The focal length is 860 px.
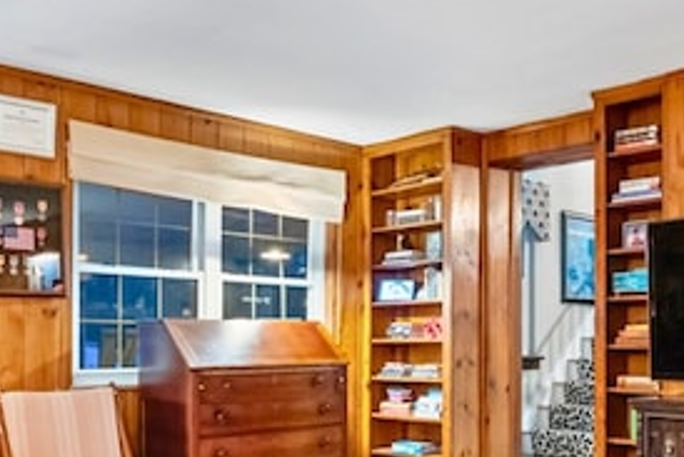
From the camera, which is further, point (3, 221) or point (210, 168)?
point (210, 168)

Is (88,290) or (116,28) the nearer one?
(116,28)

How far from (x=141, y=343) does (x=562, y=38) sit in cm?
263

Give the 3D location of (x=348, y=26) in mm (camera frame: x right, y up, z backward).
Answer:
(40, 814, -3668)

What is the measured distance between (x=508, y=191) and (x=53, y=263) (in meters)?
2.80

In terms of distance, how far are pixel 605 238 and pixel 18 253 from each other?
2.93 meters

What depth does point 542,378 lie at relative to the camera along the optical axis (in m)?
7.19

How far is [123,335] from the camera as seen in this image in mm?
4818

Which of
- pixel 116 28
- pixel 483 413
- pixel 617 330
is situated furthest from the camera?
pixel 483 413

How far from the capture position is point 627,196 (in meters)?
4.35

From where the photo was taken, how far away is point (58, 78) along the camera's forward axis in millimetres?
4546

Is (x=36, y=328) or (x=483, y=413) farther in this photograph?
(x=483, y=413)

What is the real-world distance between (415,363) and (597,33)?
8.91ft

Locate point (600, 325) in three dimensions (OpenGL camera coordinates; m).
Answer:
(1.37, -0.51, -4.38)

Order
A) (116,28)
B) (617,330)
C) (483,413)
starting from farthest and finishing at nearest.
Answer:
1. (483,413)
2. (617,330)
3. (116,28)

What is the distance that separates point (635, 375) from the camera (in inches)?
176

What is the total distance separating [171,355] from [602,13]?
8.49 ft

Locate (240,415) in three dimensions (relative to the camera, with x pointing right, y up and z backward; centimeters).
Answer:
(-51, -96, -435)

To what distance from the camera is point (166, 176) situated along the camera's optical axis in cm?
487

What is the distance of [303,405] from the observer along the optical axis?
182 inches

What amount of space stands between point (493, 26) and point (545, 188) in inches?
158

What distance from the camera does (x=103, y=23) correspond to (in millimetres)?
3750

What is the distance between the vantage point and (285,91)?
15.2ft
